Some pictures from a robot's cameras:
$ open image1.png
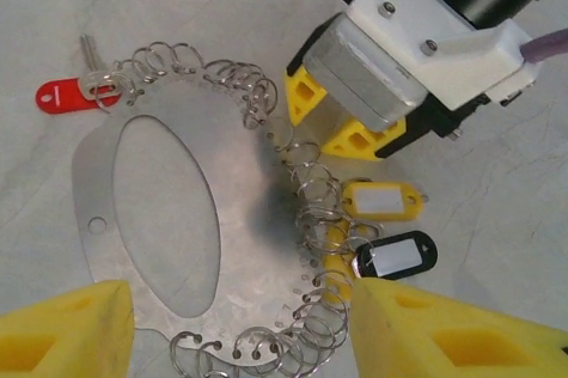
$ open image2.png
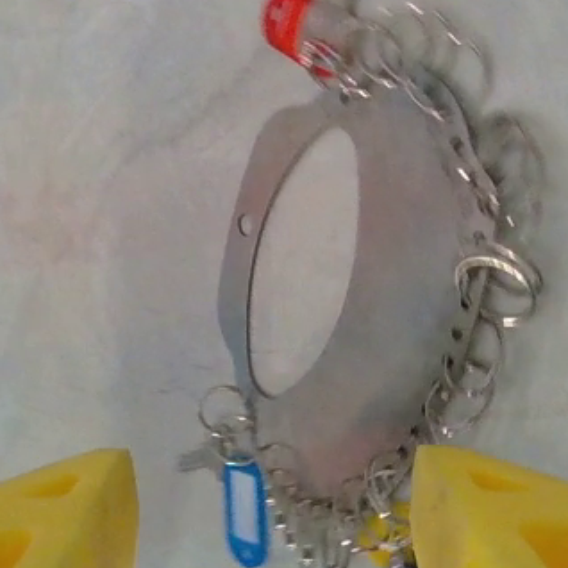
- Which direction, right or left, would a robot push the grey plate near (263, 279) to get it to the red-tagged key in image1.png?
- Left.
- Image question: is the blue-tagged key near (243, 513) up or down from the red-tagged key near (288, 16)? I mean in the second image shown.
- Down.
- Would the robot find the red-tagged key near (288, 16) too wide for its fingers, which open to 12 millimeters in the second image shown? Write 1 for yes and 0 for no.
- 1
